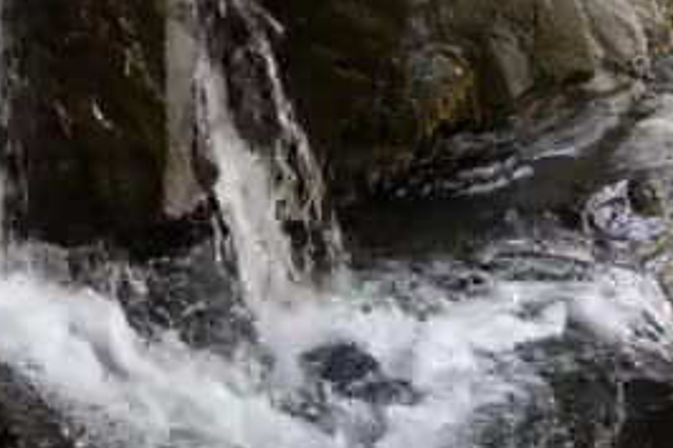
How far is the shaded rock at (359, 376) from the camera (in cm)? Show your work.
Edge pixels: (304, 355), (415, 395)
Real size ≈ 38.8 cm
Apparent size = √((415 - 304)² + (395 - 355)²) = 118 px
Focal length ≈ 950 px
Depth = focal length · real size / apparent size = 950 · 38.8 / 118 = 312.4 cm
